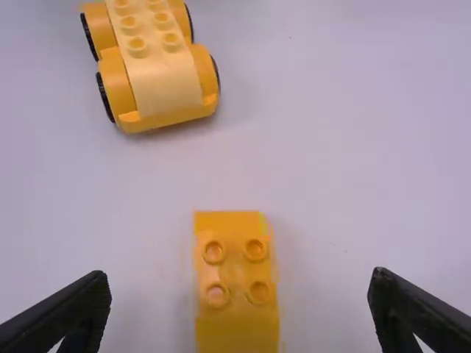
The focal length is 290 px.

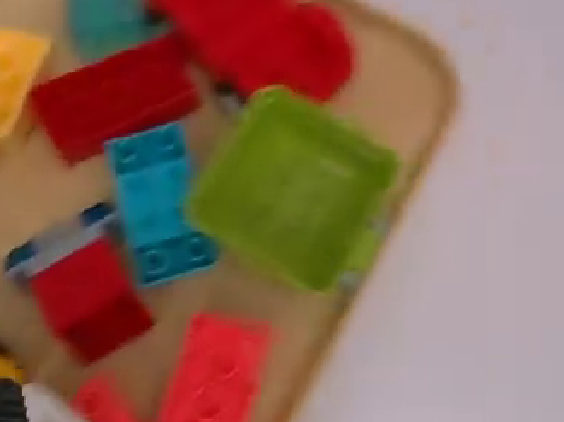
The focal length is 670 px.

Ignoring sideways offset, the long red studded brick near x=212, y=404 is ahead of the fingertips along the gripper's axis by 5in.
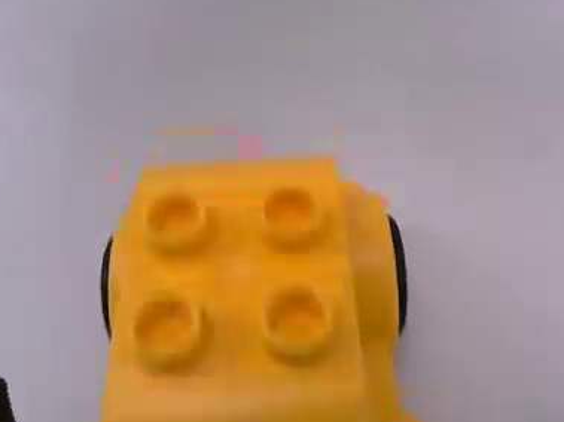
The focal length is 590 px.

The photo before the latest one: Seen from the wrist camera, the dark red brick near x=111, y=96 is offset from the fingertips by 3in to the left.
